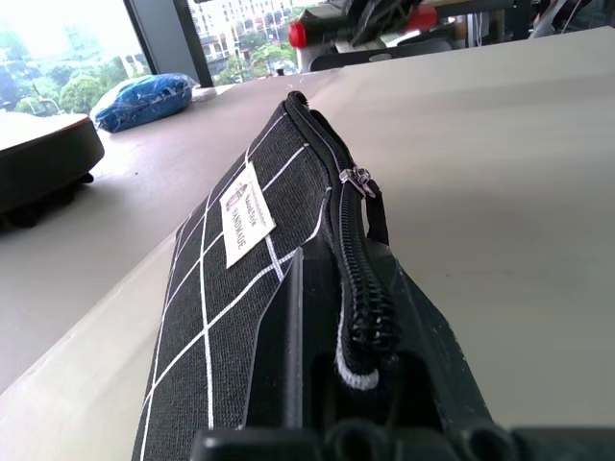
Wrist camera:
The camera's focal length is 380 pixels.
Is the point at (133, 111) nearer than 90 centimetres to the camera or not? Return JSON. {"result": true}
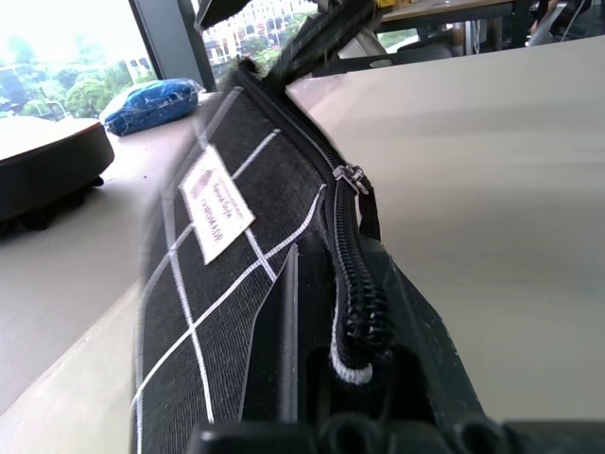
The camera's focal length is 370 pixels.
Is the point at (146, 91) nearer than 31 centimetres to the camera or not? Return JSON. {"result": false}
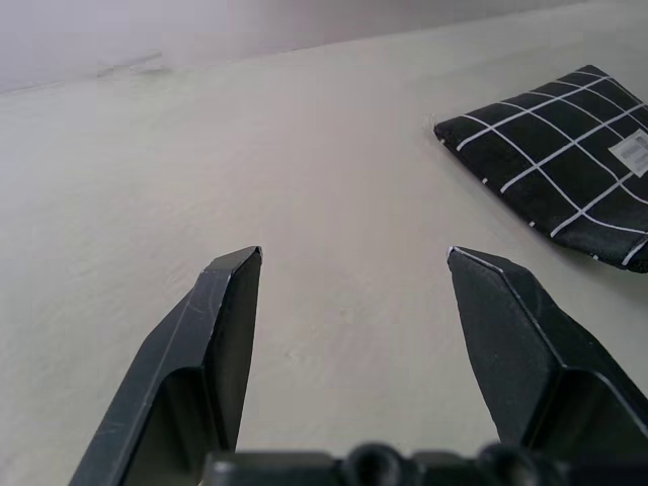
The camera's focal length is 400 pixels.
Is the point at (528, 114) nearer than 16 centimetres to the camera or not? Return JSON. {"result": false}
